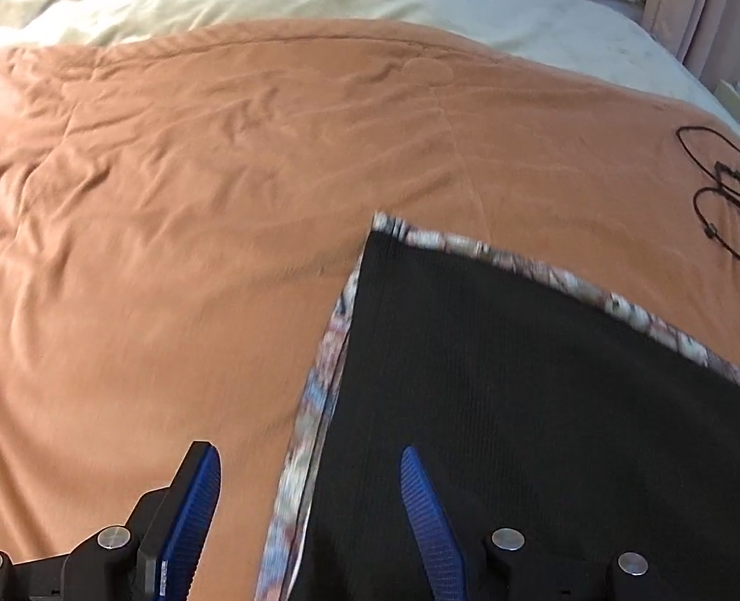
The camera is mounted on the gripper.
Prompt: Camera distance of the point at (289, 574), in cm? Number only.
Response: 17.6

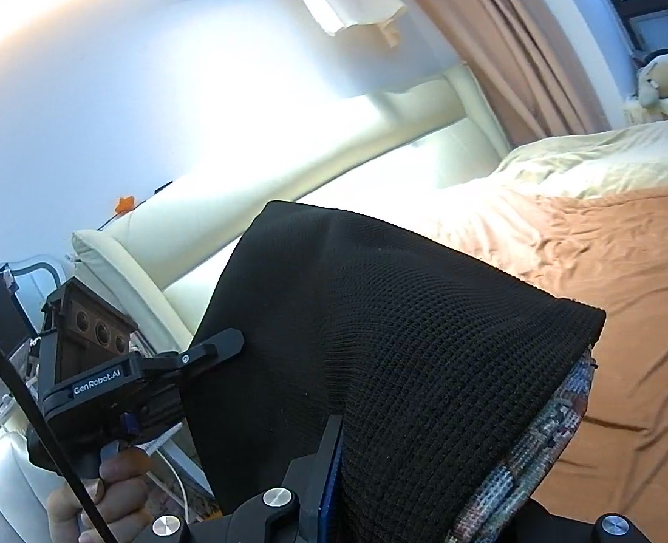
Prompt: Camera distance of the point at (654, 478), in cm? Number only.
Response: 21.8

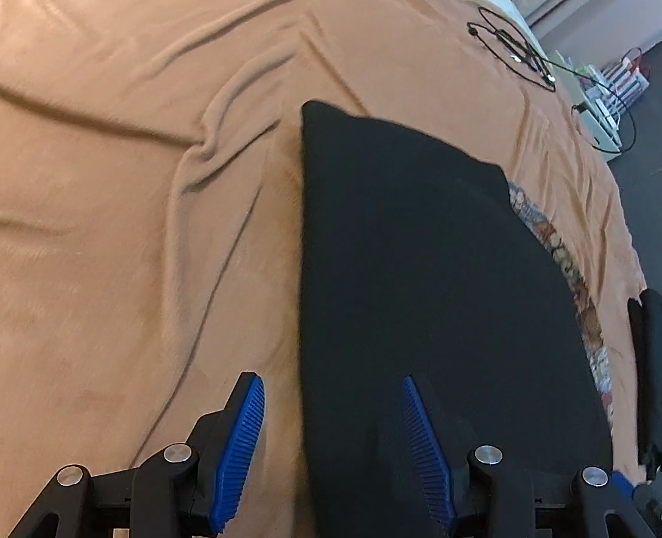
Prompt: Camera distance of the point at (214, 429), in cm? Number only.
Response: 8.2

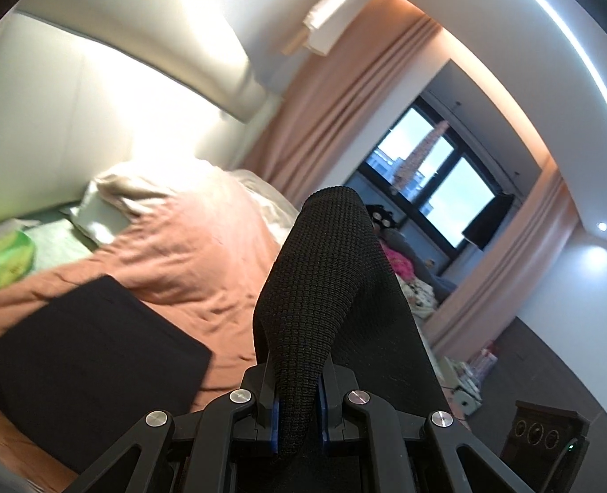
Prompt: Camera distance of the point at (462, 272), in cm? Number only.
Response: 235.0

